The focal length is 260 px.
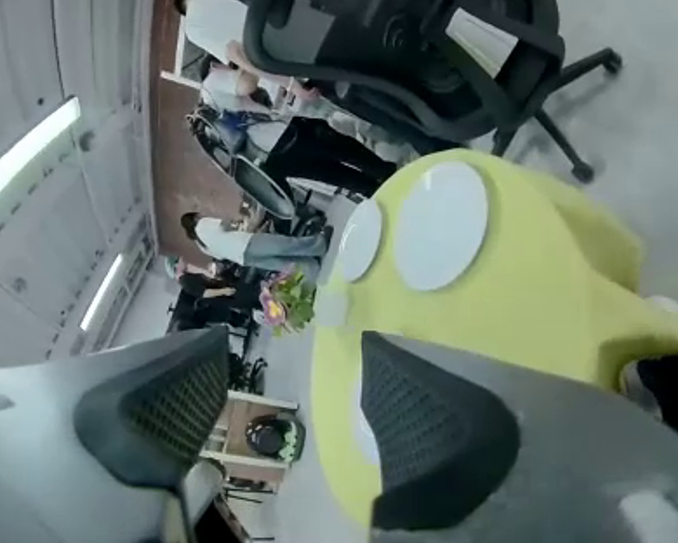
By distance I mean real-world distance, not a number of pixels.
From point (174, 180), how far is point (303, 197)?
2.02 metres

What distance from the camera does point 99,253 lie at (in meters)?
2.92

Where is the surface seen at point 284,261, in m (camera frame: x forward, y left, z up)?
(2.476, 0.516, 0.082)

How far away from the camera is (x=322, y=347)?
52.2 centimetres

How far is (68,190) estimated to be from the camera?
1784 mm

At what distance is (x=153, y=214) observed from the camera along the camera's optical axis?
373.4 cm

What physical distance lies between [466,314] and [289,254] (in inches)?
89.45

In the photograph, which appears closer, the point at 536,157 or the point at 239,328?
the point at 536,157

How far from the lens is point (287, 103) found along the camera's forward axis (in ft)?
5.29

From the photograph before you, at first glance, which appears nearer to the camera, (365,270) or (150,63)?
(365,270)

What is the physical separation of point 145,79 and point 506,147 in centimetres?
323.5

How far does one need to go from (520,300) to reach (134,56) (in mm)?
3326

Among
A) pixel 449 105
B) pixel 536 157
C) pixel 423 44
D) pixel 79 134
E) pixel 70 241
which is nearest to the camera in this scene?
pixel 423 44

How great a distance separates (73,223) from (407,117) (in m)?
3.52

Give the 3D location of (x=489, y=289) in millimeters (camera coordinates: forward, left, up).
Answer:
(226, -131, -20)

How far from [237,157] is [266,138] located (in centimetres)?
18.2

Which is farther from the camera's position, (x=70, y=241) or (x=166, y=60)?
(x=70, y=241)

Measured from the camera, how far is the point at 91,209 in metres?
2.32

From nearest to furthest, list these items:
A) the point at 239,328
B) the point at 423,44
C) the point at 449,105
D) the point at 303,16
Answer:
1. the point at 303,16
2. the point at 423,44
3. the point at 449,105
4. the point at 239,328

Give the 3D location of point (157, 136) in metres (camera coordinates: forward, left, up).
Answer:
(2.509, 2.286, 1.623)

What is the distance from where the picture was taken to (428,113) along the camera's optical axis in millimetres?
578

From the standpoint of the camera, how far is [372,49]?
1.397 feet

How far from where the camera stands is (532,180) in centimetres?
20.3
